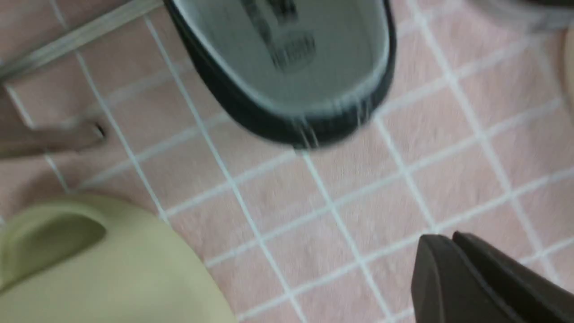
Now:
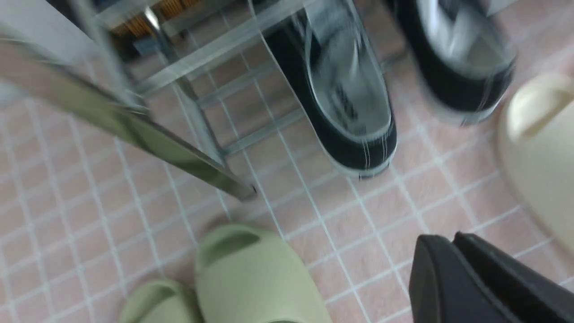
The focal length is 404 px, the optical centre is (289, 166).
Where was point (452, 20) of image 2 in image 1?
out of view
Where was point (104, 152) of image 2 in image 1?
out of view
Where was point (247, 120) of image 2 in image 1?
out of view
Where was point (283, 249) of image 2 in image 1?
[159, 249]
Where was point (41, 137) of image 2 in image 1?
out of view
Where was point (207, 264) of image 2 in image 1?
[14, 284]
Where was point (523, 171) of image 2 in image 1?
out of view
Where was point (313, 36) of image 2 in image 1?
out of view
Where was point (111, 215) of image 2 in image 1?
out of view
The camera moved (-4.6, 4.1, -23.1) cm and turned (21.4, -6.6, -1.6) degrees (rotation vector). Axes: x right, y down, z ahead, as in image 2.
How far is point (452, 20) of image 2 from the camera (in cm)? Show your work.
Match in image 1: out of view, so can't triangulate
Depth: about 33.2 cm
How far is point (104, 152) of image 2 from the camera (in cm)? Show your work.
Match in image 1: out of view, so can't triangulate
Depth: about 54.4 cm
